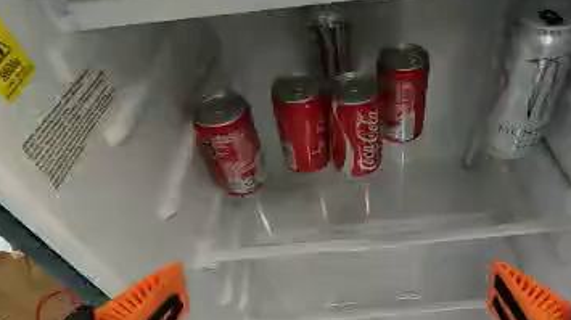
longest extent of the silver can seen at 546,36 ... 16 centimetres
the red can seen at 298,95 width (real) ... 5 centimetres
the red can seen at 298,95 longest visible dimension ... 10 centimetres
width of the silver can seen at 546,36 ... 6 centimetres
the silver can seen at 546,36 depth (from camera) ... 33 centimetres
